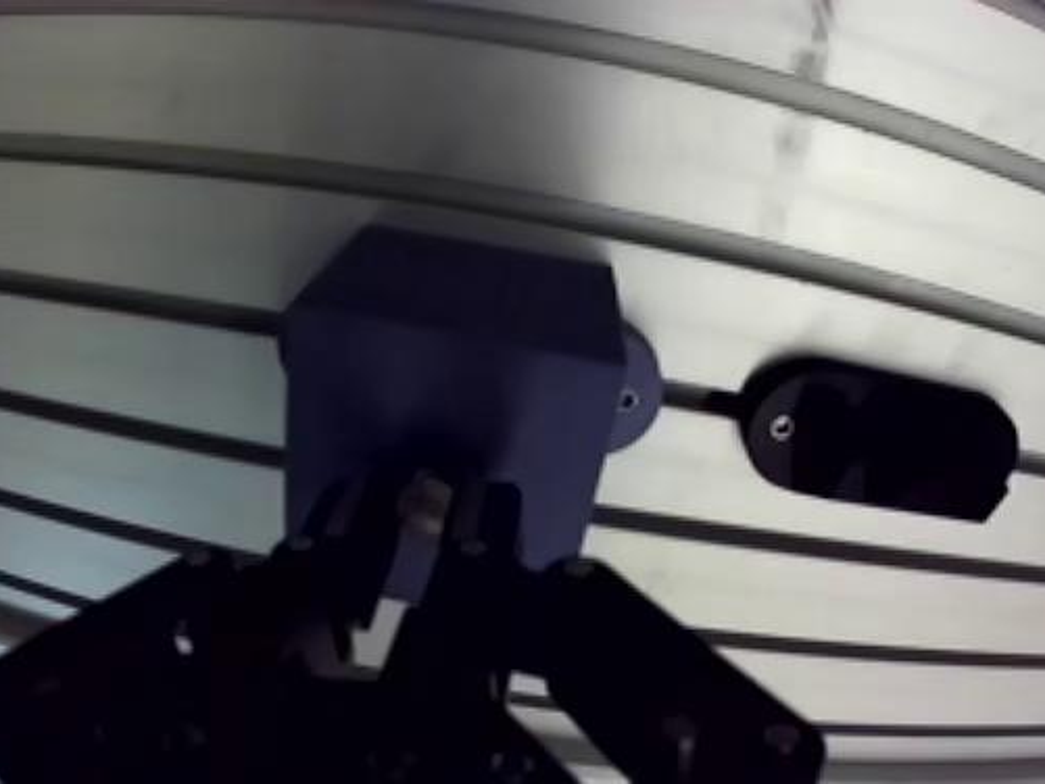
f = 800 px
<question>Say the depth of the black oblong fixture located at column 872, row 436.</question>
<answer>24.3 cm</answer>
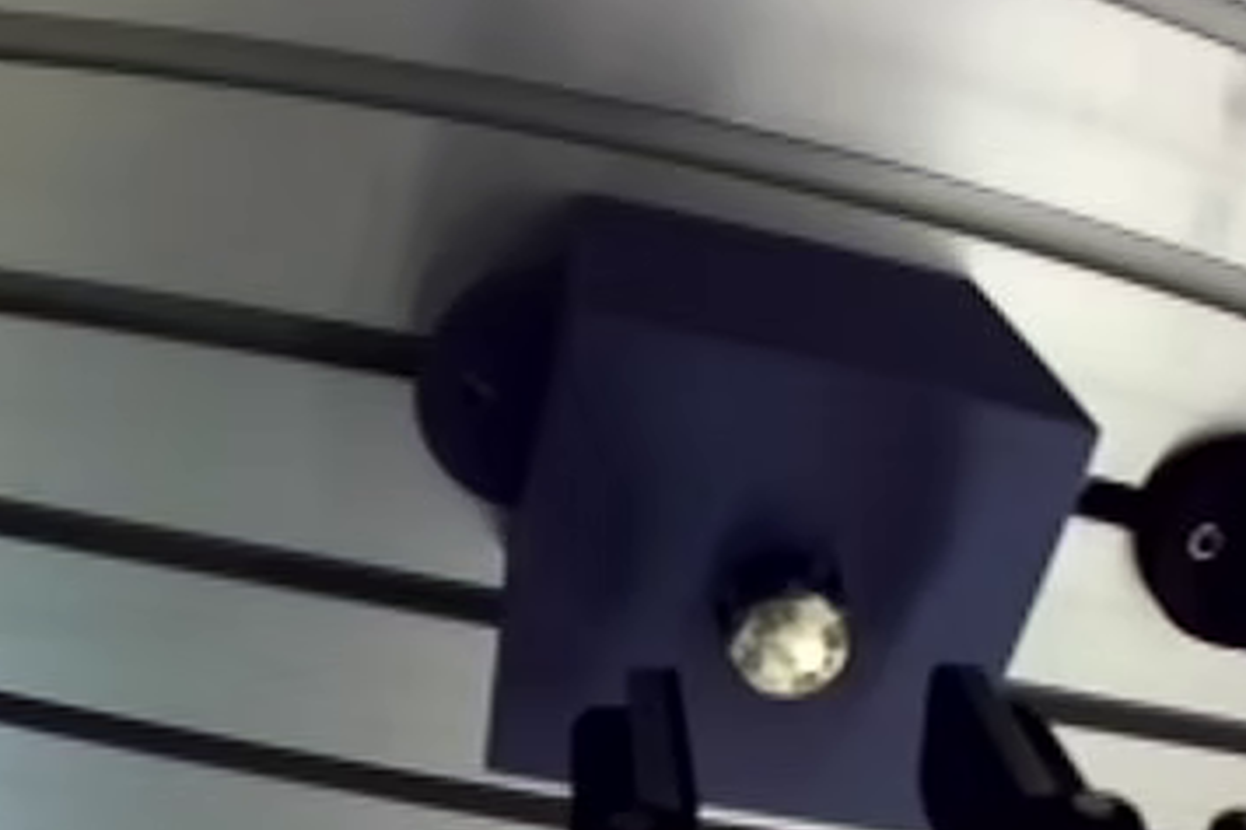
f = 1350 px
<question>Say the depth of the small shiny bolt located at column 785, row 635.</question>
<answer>18.1 cm</answer>
